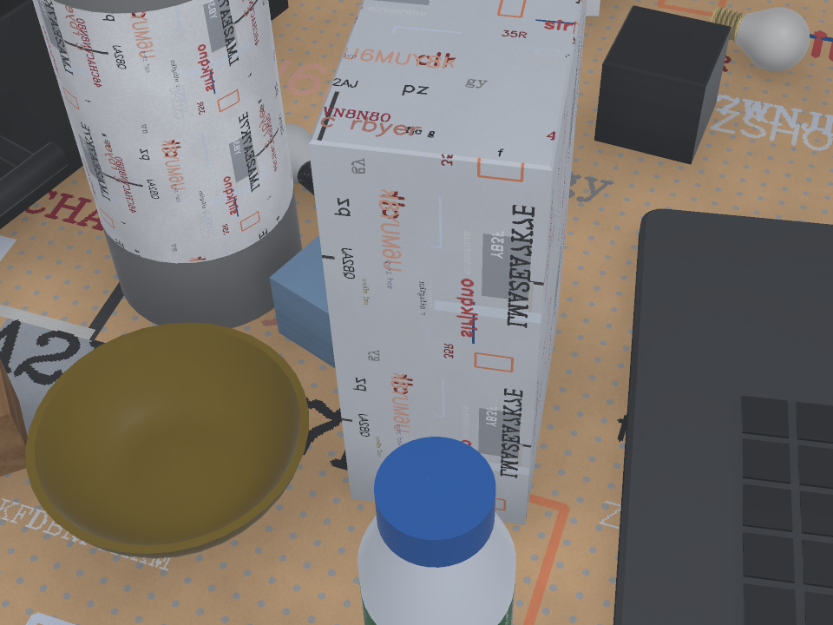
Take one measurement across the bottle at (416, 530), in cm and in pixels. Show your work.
Actual span ≈ 3.7 cm
Edges: (365, 530), (508, 530)
Span in pixels = 508 - 365 = 143 px
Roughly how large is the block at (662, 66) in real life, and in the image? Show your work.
Actual span ≈ 6.1 cm
Edges: (644, 152), (674, 14)
Span in pixels = √((674 - 644)² + (152 - 14)²) = 141 px
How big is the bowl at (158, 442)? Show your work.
Actual span ≈ 9.5 cm
Edges: (28, 473), (307, 408)
Span in pixels = √((307 - 28)² + (473 - 408)²) = 286 px
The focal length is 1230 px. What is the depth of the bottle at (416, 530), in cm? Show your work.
Depth = focal length × actual span / span in pixels = 1230 × 3.7 / 143 = 31.8 cm
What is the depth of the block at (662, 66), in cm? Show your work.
Depth = focal length × actual span / span in pixels = 1230 × 6.1 / 141 = 53.2 cm
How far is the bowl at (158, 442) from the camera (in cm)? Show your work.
Depth = focal length × actual span / span in pixels = 1230 × 9.5 / 286 = 40.9 cm
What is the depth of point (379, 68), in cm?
32.7
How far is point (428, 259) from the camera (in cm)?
33.3
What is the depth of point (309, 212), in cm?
52.9
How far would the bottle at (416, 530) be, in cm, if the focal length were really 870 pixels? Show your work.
Depth = focal length × actual span / span in pixels = 870 × 3.7 / 143 = 22.5 cm
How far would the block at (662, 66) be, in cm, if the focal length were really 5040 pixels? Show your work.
Depth = focal length × actual span / span in pixels = 5040 × 6.1 / 141 = 218.0 cm
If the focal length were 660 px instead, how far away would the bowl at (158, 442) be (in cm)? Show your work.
Depth = focal length × actual span / span in pixels = 660 × 9.5 / 286 = 21.9 cm
